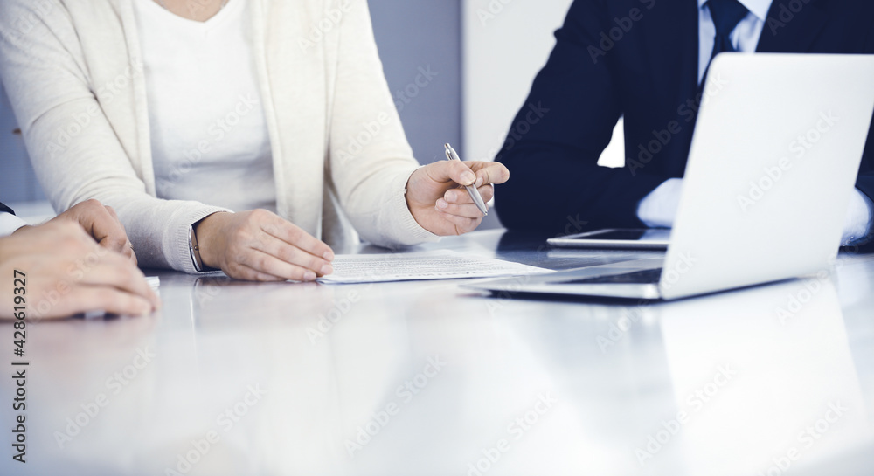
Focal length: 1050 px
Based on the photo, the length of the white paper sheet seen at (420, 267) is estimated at 0.3 m.
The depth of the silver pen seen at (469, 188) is 1.4 m.
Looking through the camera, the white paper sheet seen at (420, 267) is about 1.3 m away.
